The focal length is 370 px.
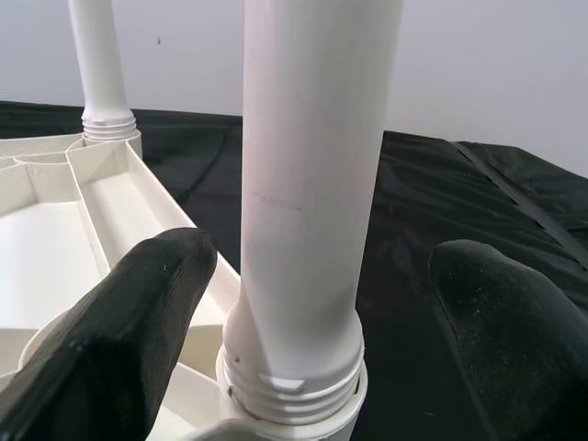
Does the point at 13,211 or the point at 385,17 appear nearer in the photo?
the point at 385,17

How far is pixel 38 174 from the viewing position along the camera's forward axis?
34.2 cm

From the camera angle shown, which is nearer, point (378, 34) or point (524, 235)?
point (378, 34)

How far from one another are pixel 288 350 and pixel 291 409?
17mm

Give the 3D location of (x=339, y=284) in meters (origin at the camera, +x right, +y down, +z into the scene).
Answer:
(0.012, 0.017, 0.094)

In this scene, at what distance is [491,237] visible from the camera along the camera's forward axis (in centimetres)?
32.2

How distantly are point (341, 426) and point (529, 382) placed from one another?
0.061 metres

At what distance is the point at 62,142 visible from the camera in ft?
1.245

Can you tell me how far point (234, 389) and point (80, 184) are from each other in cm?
32.0

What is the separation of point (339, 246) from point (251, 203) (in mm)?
22

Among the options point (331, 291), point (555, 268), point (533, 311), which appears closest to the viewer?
point (533, 311)

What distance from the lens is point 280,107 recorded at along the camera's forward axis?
72 mm

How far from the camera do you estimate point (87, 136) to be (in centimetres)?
37.3

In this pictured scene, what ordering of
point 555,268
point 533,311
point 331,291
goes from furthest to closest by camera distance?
point 555,268
point 331,291
point 533,311

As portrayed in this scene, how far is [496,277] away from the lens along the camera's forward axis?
0.250 ft

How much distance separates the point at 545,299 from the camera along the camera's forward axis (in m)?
0.068

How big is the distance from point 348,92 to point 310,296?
0.161 ft

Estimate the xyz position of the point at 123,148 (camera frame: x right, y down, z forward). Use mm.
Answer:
(-176, -70, 386)

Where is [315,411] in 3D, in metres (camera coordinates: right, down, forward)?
(0.006, 0.054, 0.102)

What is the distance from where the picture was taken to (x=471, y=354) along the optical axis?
79mm

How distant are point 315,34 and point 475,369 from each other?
73 millimetres

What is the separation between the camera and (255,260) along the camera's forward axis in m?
0.094

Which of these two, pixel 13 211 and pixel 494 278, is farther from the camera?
pixel 13 211
